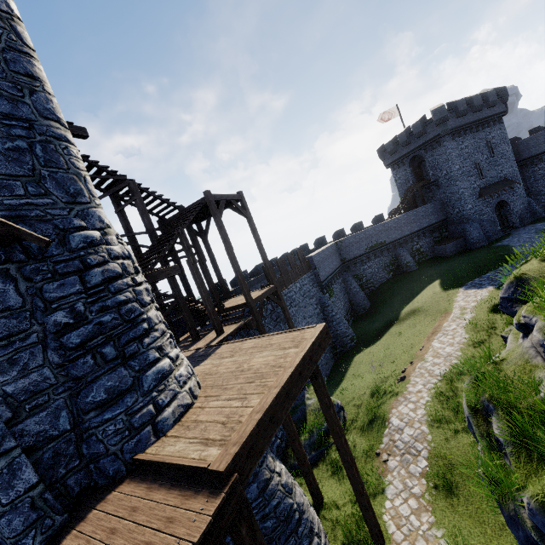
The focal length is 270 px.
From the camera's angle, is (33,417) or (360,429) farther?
(360,429)

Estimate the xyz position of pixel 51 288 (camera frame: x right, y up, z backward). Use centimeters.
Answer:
(-411, -29, -507)

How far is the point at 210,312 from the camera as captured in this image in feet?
40.1

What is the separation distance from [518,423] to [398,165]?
41.5 metres

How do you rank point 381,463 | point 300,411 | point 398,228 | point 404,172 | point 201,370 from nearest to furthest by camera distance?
point 201,370
point 381,463
point 300,411
point 398,228
point 404,172

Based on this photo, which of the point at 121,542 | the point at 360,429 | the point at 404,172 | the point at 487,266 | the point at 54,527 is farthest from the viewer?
the point at 404,172

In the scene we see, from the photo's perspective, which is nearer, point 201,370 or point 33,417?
point 33,417

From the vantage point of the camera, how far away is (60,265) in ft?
17.4

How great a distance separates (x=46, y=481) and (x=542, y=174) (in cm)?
5384

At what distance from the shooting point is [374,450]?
11000 millimetres

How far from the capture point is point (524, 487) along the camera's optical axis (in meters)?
4.64

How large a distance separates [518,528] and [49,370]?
28.1 feet

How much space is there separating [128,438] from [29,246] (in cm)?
404

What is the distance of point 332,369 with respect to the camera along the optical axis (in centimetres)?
2227

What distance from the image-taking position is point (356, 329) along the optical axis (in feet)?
90.7

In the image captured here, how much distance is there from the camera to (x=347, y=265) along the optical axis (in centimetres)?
3212

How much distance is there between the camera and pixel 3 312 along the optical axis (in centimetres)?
454

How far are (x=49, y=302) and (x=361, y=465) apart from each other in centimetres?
1107

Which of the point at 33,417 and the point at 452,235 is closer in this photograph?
the point at 33,417

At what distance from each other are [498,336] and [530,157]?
124 feet

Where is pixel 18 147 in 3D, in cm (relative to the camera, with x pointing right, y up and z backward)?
(-501, 246, -537)

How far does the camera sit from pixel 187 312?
13.2 m

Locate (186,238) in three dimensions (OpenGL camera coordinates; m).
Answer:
(-3.85, 1.54, -12.15)
